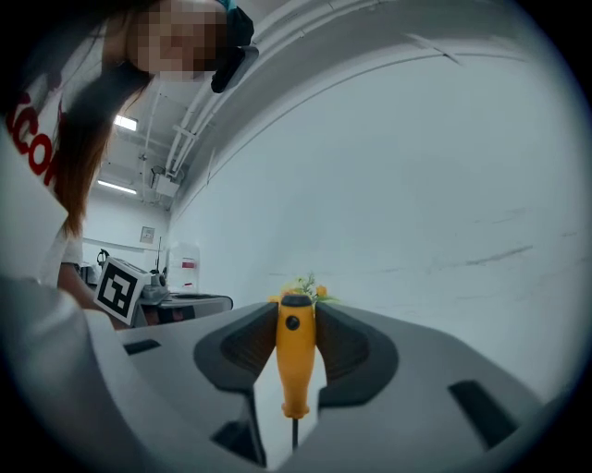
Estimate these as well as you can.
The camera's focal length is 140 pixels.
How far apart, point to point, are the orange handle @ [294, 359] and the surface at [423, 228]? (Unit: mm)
Somewhere around 437 millimeters.

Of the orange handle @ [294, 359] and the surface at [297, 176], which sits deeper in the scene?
The surface at [297, 176] is deeper.

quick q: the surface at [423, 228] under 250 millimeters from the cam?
No

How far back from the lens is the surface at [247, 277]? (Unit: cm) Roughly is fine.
It's 71 centimeters away.

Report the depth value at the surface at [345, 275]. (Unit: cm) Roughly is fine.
43 centimeters, roughly.

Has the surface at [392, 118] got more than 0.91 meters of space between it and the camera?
No

